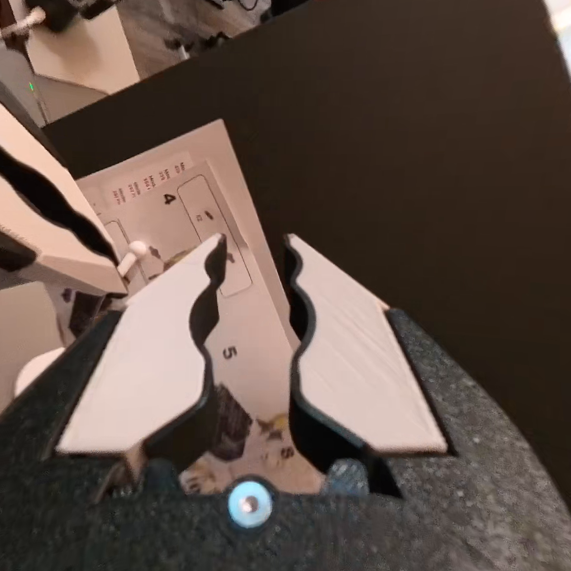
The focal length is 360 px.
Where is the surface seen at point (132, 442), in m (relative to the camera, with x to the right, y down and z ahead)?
(-0.027, 0.027, 0.063)

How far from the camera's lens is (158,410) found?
0.069 meters

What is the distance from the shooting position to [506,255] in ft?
0.617

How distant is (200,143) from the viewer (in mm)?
199

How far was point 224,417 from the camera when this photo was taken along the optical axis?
209 millimetres

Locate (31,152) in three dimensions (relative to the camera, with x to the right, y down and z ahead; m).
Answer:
(-0.113, -0.059, 0.151)

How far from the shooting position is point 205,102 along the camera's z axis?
19.6cm

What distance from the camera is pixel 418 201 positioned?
0.190 meters

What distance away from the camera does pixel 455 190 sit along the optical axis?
0.187 meters

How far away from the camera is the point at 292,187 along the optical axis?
0.643 feet

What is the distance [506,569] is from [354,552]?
2.0cm

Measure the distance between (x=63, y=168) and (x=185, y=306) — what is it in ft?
0.420

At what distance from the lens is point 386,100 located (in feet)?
0.610

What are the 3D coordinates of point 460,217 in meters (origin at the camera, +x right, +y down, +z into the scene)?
(0.086, -0.035, 0.188)
